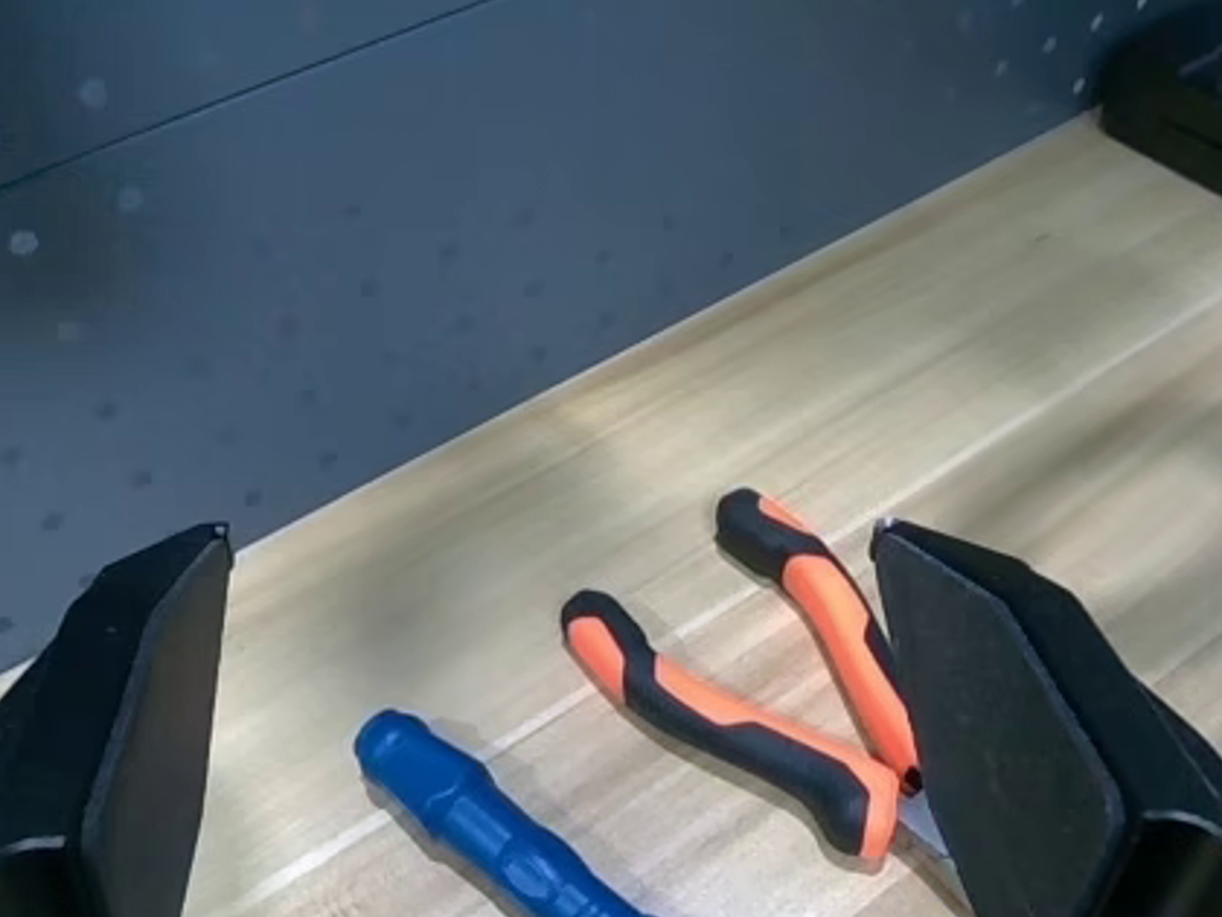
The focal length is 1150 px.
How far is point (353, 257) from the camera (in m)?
0.29
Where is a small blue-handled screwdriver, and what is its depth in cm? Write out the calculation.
Position in the image: (437, 778)
Opposite edges: (501, 889), (551, 833)
Size in pixels = √((551 - 501)² + (889 - 833)²) = 75 px
Actual size ≈ 1.6 cm
Depth = focal length · actual size / size in pixels = 1150 · 1.6 / 75 = 24.5 cm
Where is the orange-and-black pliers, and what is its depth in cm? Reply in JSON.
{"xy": [856, 793], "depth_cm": 25.5}
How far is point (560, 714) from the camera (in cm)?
29.2
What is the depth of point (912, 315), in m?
0.39
